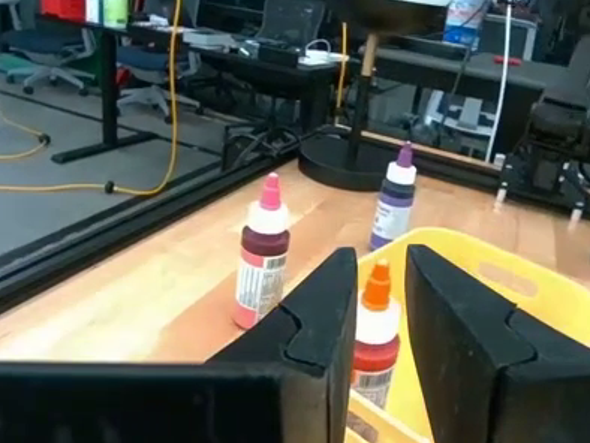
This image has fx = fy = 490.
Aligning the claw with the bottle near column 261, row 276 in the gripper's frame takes 6.7 cm to the left and 12.5 cm down.
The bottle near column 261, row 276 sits 34.8 cm from the camera.
